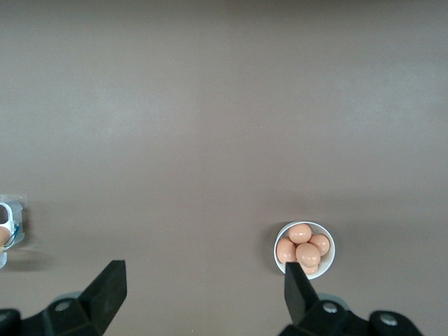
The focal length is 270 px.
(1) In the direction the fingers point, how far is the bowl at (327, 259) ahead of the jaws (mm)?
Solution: 347 millimeters
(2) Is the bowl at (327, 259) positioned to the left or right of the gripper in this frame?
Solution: right
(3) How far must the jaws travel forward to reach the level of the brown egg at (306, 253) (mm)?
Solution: 321 millimeters
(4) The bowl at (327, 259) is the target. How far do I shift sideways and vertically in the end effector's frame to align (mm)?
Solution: 213 millimeters right, then 159 millimeters down
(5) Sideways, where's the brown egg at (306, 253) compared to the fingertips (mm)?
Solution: 164 millimeters right
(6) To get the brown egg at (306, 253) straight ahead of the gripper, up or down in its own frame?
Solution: down
